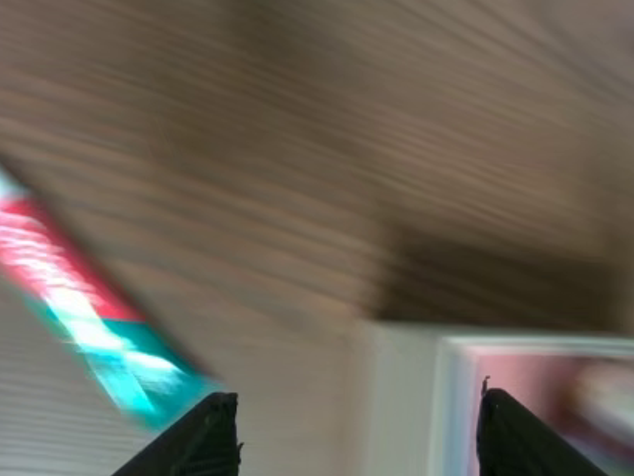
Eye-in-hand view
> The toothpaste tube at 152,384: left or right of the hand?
Hmm, left.
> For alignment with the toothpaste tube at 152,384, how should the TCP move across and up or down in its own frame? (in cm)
Go 8.7 centimetres left and 8.5 centimetres down.
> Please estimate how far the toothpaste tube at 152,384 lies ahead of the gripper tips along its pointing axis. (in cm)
Close to 10.2 centimetres.
